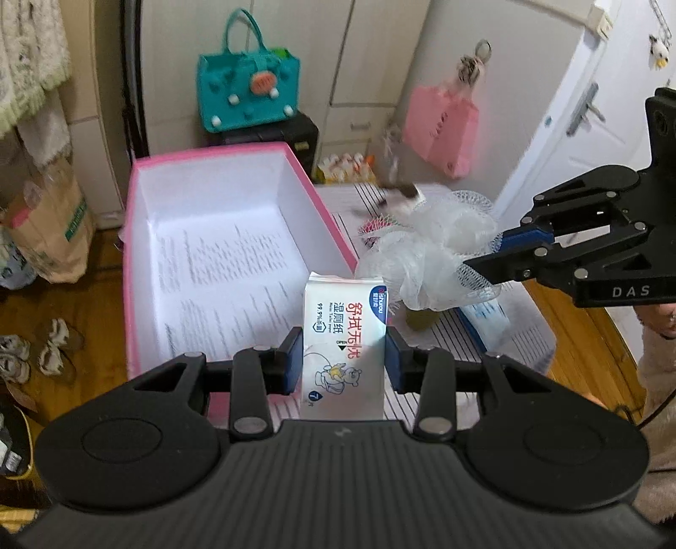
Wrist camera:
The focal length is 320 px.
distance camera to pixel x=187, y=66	748 millimetres.
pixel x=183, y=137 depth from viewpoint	935 millimetres.
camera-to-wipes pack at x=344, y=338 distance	149 millimetres.
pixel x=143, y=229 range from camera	330 millimetres.
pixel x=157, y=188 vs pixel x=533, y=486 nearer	Pixel x=533, y=486.
